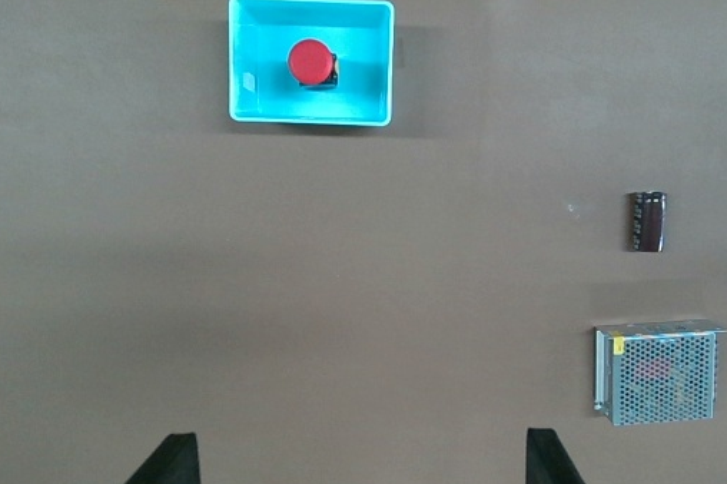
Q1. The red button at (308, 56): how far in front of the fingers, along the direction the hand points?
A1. 0.333m

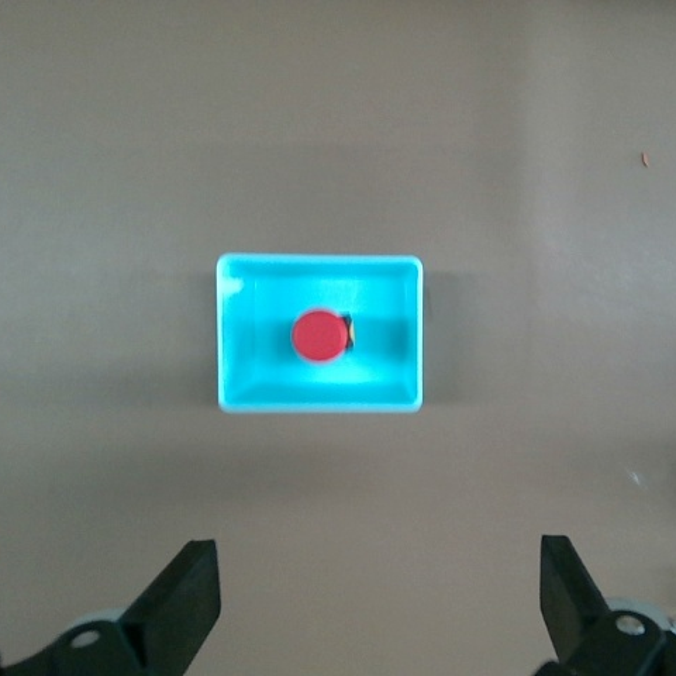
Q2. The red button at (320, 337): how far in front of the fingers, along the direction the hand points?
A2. 0.217m

